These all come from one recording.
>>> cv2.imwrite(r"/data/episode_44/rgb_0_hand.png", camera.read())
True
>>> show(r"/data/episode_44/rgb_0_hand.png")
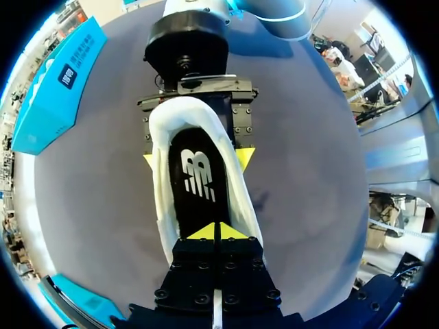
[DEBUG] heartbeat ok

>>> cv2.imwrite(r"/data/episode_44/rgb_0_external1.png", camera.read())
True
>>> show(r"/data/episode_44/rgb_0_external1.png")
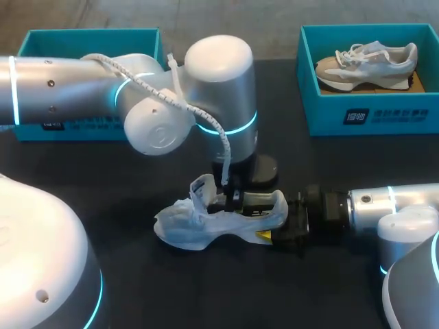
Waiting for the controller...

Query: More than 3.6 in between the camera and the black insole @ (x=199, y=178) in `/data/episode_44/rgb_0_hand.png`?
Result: Yep.
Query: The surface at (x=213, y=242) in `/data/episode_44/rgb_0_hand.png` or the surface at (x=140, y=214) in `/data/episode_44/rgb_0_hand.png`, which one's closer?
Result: The surface at (x=213, y=242) in `/data/episode_44/rgb_0_hand.png`.
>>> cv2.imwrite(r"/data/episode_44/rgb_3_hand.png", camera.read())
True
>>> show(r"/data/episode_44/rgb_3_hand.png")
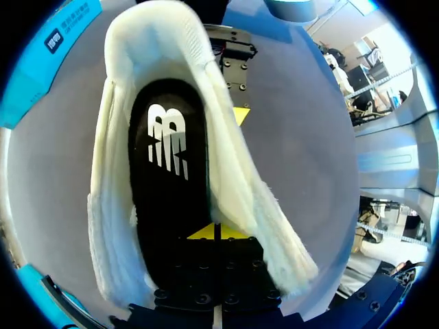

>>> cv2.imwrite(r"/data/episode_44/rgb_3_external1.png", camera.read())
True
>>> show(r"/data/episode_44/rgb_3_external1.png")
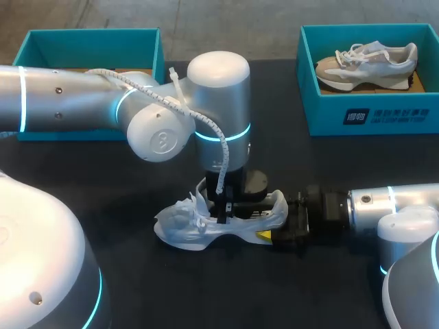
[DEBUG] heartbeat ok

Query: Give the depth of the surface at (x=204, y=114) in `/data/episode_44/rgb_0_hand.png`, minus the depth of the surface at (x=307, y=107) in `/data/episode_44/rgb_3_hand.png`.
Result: -3.9 in.
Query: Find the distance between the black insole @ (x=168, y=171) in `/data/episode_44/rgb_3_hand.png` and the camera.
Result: 4.1 in.
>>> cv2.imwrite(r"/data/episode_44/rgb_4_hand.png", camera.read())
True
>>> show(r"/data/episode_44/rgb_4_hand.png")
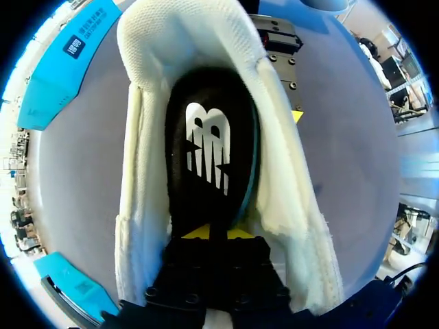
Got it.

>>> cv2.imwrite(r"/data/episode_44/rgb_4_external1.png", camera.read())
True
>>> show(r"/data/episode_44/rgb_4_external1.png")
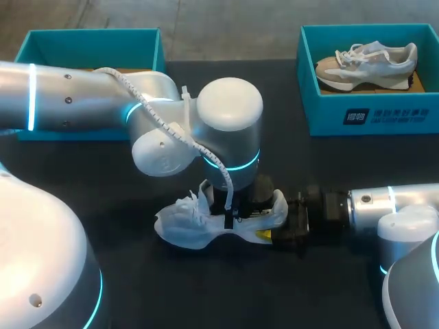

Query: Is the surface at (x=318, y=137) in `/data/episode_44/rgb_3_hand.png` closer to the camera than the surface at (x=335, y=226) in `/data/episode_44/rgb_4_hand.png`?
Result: Nope.
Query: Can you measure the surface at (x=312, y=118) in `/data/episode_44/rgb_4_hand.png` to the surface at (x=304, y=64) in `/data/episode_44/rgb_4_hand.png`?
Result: 3.1 in.
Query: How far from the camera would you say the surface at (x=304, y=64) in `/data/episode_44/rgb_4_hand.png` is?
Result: 5.0 in.
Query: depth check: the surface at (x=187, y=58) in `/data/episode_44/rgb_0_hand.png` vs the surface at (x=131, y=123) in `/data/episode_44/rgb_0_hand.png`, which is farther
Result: The surface at (x=131, y=123) in `/data/episode_44/rgb_0_hand.png`.
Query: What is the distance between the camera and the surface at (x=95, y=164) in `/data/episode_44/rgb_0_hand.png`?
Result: 7.3 in.
